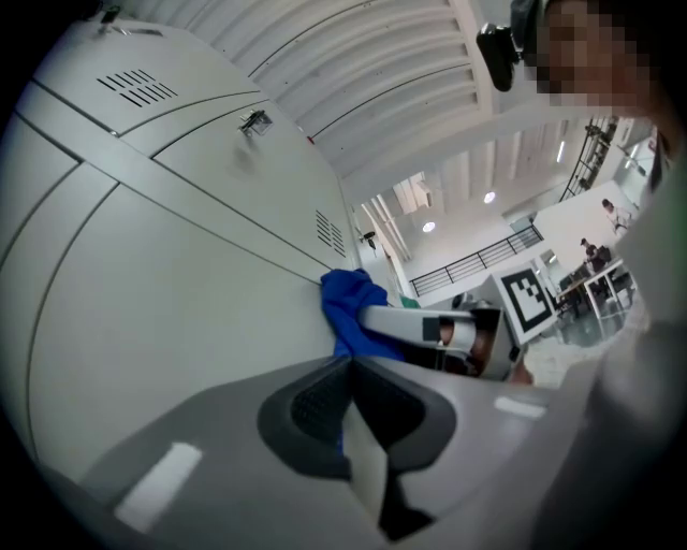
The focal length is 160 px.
| estimated 3D distance, the point at (x=474, y=256) to the cloth at (x=346, y=307) | 667.3 centimeters |
| straight-line distance the point at (x=406, y=136) to the point at (x=351, y=339) | 181.1 centimeters |
| measured depth of the cloth at (x=346, y=307) | 15.3 centimeters |
| the point at (x=419, y=274) / the point at (x=423, y=187) distance | 328.0 centimeters |
| the point at (x=351, y=339) depth from viewpoint | 14.1 centimeters |
| farther from camera (the point at (x=370, y=378) vs the point at (x=474, y=256)) | the point at (x=474, y=256) |
